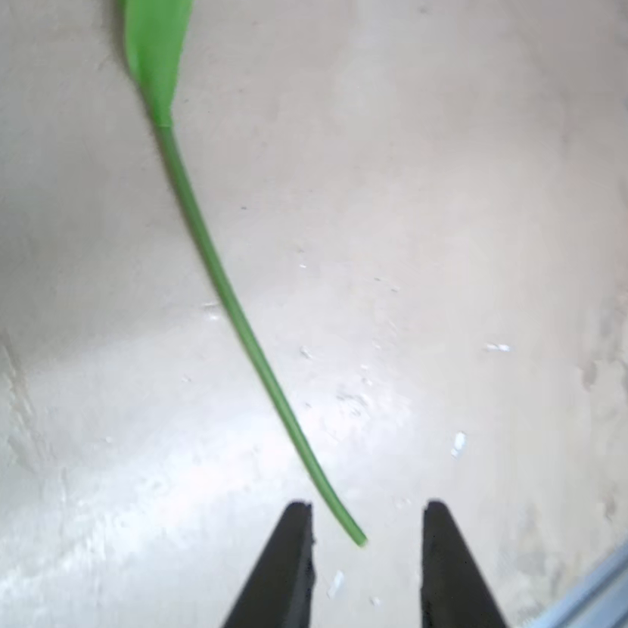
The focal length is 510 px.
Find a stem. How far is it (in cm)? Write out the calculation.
Location: (162, 130)
Edges: (154, 126), (346, 532)
Span in the image = sqrt((346 - 154)^2 + (532 - 126)^2) = 449 px
Physical span: about 16.9 cm
Distance from the camera = focal length * physical span / span in the image = 510 * 16.9 / 449 = 19.2 cm
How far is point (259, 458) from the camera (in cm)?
19.6
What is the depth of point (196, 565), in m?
0.183
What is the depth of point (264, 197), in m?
0.198
